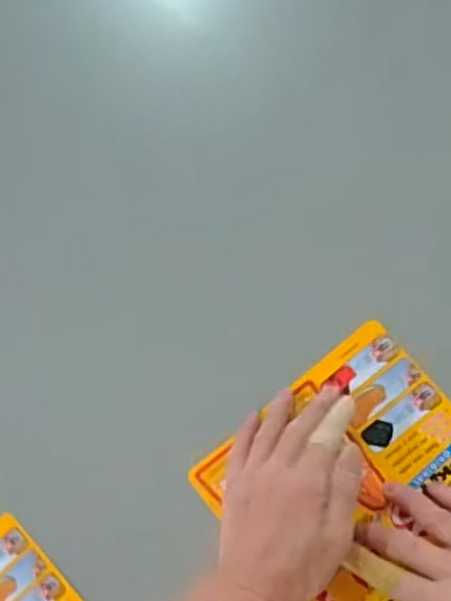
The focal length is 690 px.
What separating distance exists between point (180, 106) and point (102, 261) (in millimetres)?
174

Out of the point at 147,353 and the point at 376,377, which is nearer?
the point at 376,377

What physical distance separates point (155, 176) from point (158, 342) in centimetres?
17.6

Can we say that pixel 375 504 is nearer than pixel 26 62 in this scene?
Yes

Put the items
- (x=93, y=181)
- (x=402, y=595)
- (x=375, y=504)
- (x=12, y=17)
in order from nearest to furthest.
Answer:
(x=402, y=595)
(x=375, y=504)
(x=12, y=17)
(x=93, y=181)

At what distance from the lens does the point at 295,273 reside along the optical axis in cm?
77.6

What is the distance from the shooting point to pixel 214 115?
2.465ft

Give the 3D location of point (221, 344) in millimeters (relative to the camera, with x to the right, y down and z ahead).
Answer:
(-5, 53, 792)

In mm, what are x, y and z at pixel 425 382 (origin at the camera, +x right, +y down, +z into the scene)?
(145, 61, 504)

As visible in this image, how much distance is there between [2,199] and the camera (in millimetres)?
717

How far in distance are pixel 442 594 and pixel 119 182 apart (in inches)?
20.58

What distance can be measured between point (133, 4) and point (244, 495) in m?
0.482

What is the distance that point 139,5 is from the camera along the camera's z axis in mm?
707

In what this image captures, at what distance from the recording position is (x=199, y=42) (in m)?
0.729

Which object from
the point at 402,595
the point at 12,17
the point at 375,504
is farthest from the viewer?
the point at 12,17

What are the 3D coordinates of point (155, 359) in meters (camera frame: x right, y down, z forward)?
(-0.080, 0.069, 0.791)

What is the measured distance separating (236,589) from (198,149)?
1.588 feet

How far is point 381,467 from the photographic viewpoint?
48.9cm

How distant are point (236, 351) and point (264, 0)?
0.340 meters

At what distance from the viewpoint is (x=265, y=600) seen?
0.403 m

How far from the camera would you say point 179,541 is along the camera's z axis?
779 millimetres

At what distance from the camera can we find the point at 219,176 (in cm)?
76.8
